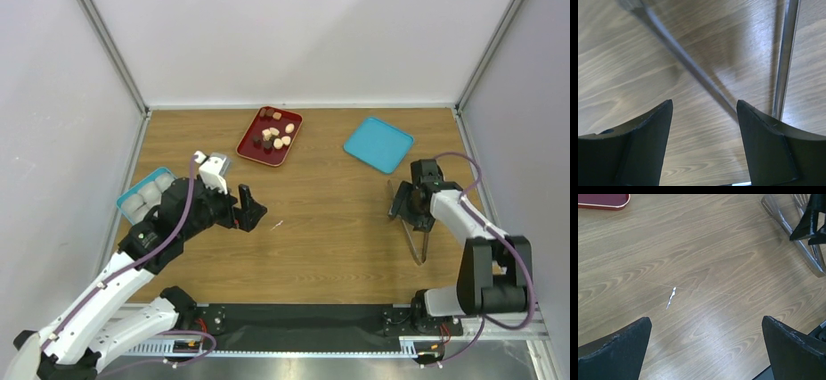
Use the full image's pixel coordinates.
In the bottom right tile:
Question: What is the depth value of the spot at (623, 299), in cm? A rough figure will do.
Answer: 36 centimeters or so.

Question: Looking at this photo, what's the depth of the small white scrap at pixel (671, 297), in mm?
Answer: Somewhere near 386 millimeters.

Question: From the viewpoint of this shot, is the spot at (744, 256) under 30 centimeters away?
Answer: no

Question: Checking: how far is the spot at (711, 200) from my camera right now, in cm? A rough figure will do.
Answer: Its depth is about 49 centimeters.

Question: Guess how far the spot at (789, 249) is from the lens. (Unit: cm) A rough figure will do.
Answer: Approximately 52 centimeters.

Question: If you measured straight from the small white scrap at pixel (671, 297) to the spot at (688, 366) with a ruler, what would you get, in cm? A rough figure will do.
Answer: Roughly 14 centimeters in a straight line.

